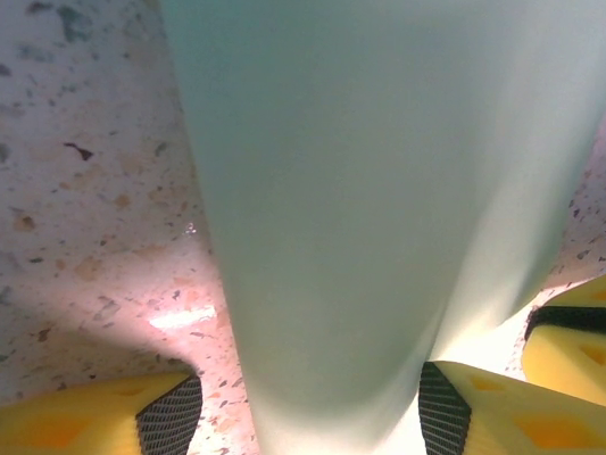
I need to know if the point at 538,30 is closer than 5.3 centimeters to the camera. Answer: nope
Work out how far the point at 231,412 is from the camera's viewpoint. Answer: approx. 10.1 centimeters
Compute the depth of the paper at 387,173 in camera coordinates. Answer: approx. 7.5 centimeters
